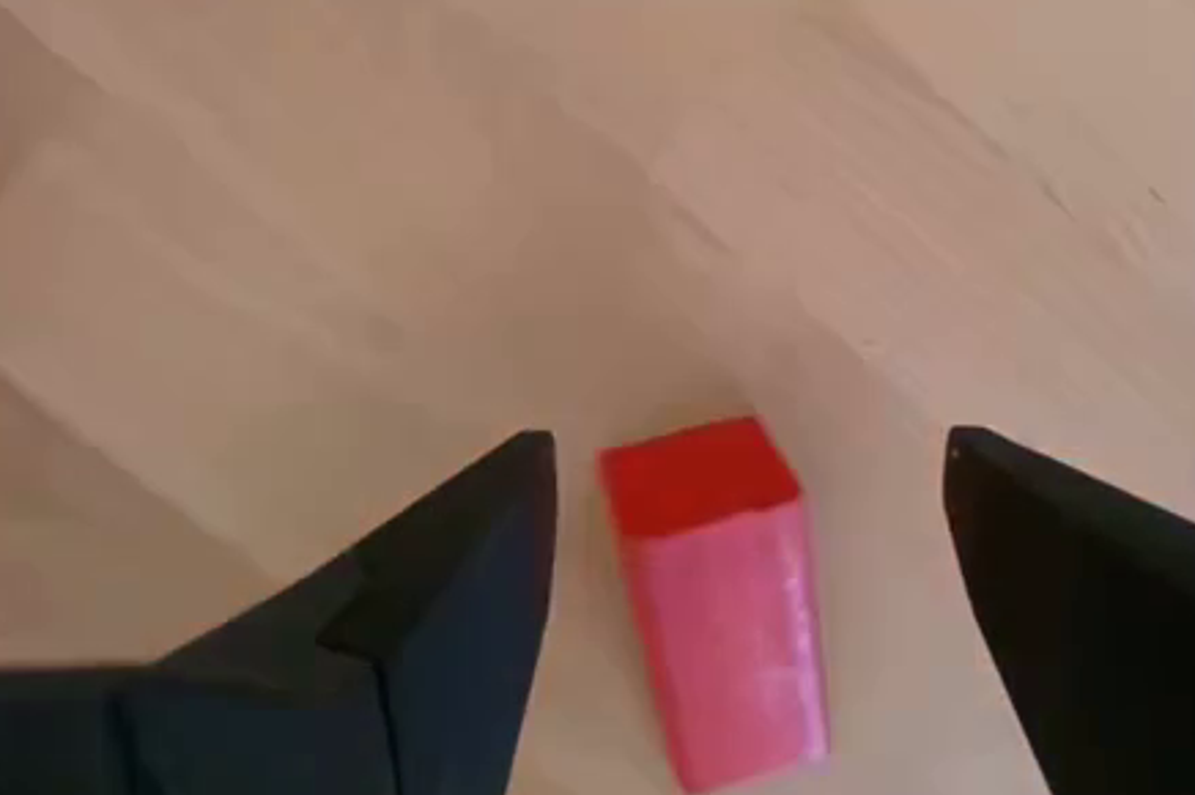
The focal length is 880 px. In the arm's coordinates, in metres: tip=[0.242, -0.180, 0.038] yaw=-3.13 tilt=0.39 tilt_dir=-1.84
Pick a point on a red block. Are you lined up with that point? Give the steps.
Red block: pixel (700, 486)
Where the gripper would land: (705, 435)
Offset right in the image ~ -0.002 m
Offset up in the image ~ -0.007 m
Image right, in the arm's axes = (cos(yaw), sin(yaw)) = (cos(-3.13), sin(-3.13)) = (-1.000, -0.012)
Image up, in the arm's axes = (-sin(yaw), cos(yaw)) = (0.012, -1.000)
Move = offset right * image right + offset up * image up = -0.002 * (-1.000, -0.012) + (-0.007) * (0.012, -1.000) = (0.002, 0.007) m
New position = tip + move = (0.242, -0.180) + (0.002, 0.007) = (0.244, -0.173) m
Distance to move = sqrt(0.002**2 + 0.007**2) = 0.007 m
Lined up (within 0.02 m)? 0.007 < 0.02, so yes
